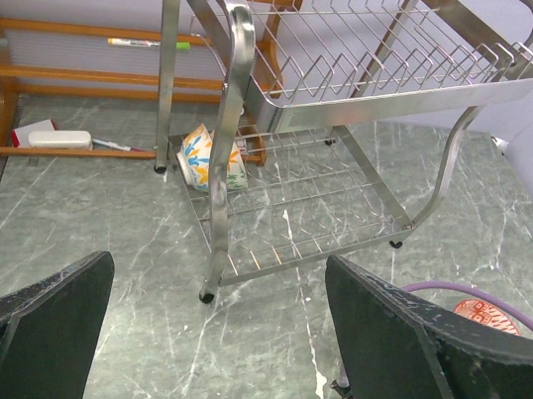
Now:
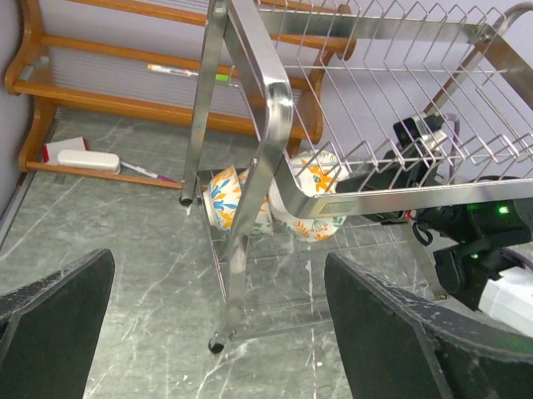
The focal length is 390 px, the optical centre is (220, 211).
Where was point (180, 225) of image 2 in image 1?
[159, 191]
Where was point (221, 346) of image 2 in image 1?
[211, 295]
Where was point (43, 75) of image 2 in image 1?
[3, 57]
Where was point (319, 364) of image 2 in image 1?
[308, 299]
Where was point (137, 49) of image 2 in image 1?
[94, 26]
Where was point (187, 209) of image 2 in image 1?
[164, 176]
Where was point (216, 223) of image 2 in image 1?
[193, 180]
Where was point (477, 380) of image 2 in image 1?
on the gripper
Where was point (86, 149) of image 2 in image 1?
[56, 129]
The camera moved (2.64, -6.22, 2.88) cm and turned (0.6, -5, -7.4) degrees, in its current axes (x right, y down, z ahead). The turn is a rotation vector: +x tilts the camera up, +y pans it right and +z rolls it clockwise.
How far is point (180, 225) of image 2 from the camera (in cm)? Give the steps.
In image 1: (159, 191)
Lens distortion: small
Corrected for the turn = (159, 191) rotated by (-0.6, 5, 7.4) degrees = (196, 190)
Parallax in y = 190 - 225 = -35 px
Pixels from centre = 190 - 211 = -21 px
Depth = (focal length * move down - pixels from centre * move ahead) / parallax = (390 * (-6.22) - (-21) * 2.88) / (-35) = (-2425.8 - (-60.48)) / (-35) = -2365.32 / (-35) = 67.6 cm
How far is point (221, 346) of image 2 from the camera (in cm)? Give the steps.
In image 1: (211, 295)
Lens distortion: small
Corrected for the turn = (211, 295) rotated by (-0.6, 5, 7.4) degrees = (234, 300)
Parallax in y = 300 - 346 = -46 px
Pixels from centre = 300 - 211 = 89 px
Depth = (focal length * move down - pixels from centre * move ahead) / parallax = (390 * (-6.22) - 89 * 2.88) / (-46) = (-2425.8 - 256.32) / (-46) = -2682.12 / (-46) = 58.3 cm
